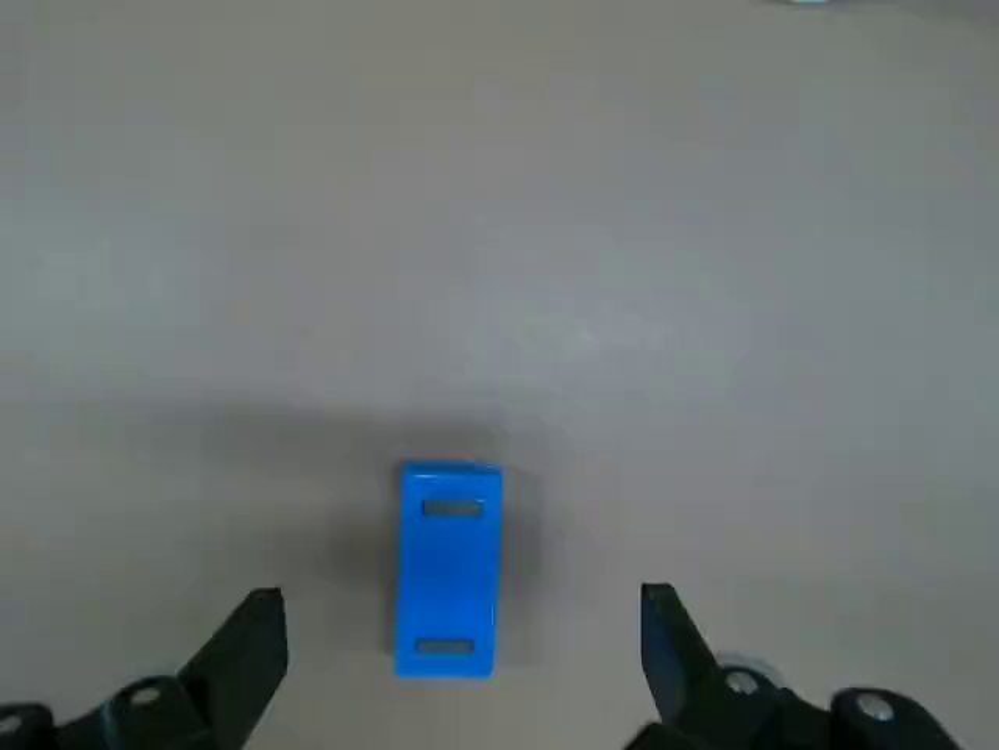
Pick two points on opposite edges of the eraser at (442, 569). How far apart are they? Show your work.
Physical span ~ 5.2 cm
Endpoints: (399, 568), (500, 571)
Span in the image = sqrt((500 - 399)**2 + (571 - 568)**2) = 101 px
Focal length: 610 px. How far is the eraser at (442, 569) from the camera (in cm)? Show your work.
Depth = focal length * physical span / span in the image = 610 * 5.2 / 101 = 31.4 cm
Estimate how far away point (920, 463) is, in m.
0.346
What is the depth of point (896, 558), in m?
0.346
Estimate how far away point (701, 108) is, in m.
0.342
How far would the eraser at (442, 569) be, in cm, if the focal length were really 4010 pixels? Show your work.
Depth = focal length * physical span / span in the image = 4010 * 5.2 / 101 = 206.5 cm
